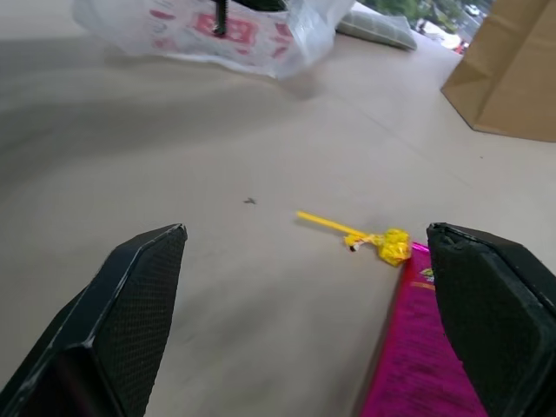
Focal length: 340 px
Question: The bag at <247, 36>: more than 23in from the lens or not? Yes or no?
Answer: no

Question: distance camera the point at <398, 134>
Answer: about 35.4cm

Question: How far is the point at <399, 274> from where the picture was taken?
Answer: about 21.3cm

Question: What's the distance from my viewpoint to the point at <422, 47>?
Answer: about 60.8cm

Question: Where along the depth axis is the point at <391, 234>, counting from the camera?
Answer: about 22.6cm

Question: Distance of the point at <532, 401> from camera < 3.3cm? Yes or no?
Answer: no

